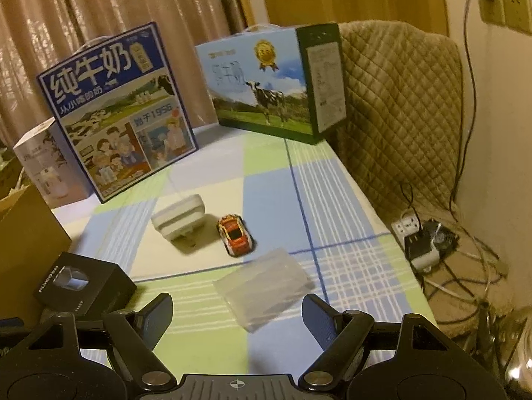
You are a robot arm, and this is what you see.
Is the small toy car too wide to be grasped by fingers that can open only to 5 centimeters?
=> Nope.
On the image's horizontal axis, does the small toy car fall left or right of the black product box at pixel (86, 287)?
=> right
